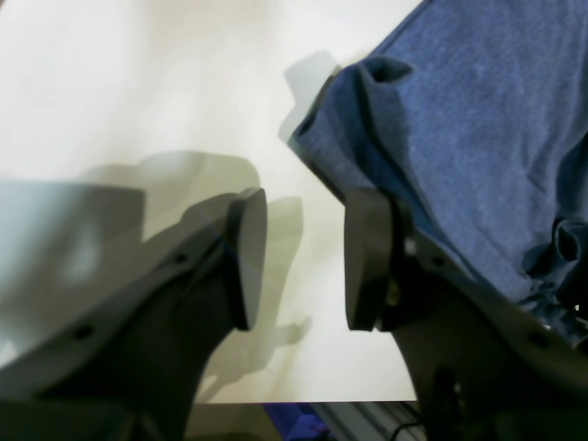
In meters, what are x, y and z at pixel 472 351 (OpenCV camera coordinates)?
(0.036, 0.026, 0.064)

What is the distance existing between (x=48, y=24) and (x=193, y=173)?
5.4 cm

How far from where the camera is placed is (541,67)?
0.663 ft

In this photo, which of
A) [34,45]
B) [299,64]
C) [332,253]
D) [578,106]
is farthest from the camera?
[578,106]

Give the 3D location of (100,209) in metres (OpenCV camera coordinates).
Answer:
(-0.062, -0.003, 0.112)

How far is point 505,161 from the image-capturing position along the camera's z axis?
8.83 inches

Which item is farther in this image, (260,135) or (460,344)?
(260,135)

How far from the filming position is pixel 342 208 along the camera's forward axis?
0.543 feet

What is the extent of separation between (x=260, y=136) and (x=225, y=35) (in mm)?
35

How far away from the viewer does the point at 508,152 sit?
221 mm

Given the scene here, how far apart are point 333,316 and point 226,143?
0.121m

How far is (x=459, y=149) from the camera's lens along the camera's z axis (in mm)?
192

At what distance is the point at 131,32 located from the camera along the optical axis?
97 mm

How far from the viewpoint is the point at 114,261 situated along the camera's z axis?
4.73 inches

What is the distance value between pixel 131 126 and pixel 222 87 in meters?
0.032

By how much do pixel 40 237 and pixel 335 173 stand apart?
0.110 m

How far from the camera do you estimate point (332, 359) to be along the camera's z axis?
0.213m

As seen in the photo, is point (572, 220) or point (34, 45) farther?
point (572, 220)

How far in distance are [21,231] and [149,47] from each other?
0.217ft

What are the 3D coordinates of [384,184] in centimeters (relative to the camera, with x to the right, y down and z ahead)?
(4.7, -1.9, 16.8)

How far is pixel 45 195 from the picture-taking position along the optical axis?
10.3cm

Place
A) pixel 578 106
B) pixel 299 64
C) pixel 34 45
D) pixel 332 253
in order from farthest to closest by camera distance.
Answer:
pixel 578 106 → pixel 332 253 → pixel 299 64 → pixel 34 45

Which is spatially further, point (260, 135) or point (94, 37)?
point (260, 135)
